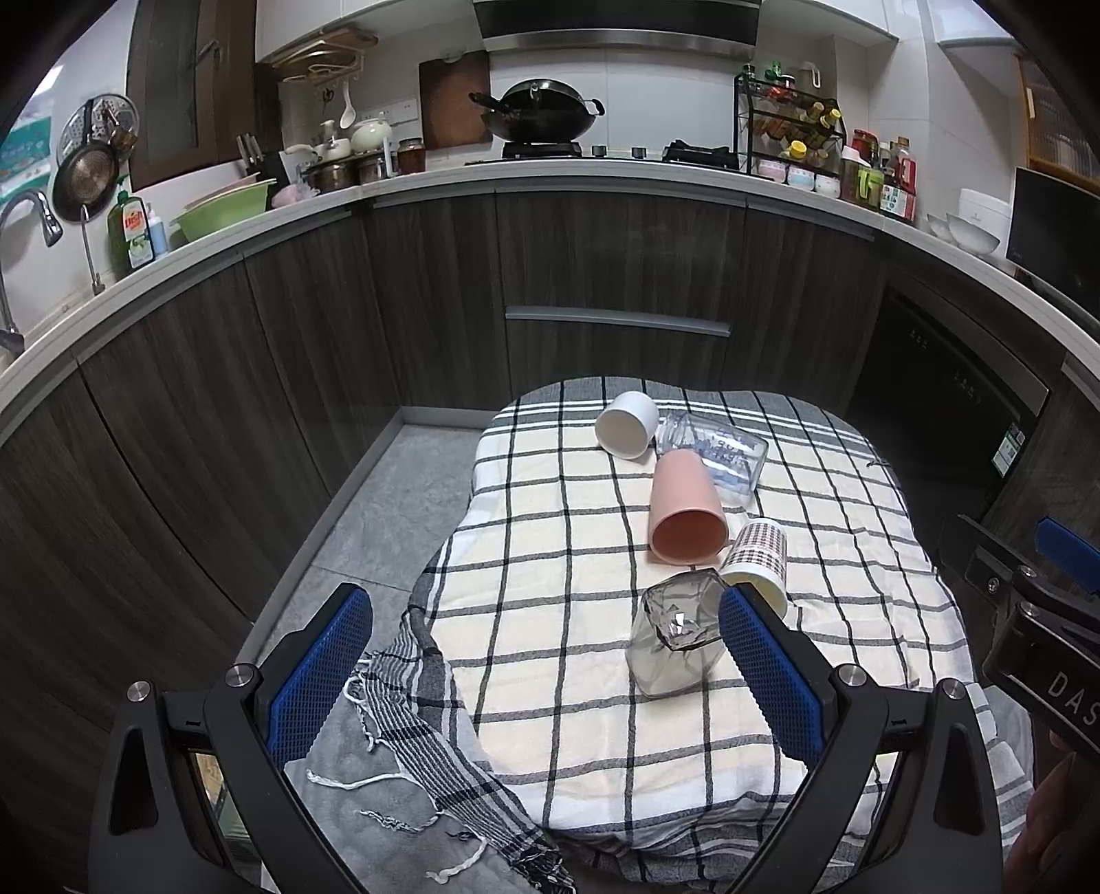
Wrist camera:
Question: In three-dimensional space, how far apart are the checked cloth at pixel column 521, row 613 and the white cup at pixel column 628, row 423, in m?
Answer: 0.252

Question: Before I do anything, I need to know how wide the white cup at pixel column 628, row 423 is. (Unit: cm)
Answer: 6.6

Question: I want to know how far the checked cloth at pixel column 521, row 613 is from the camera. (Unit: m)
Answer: 0.360

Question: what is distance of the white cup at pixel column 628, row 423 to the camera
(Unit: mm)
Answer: 490

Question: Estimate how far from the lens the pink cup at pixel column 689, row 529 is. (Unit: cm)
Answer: 39.7

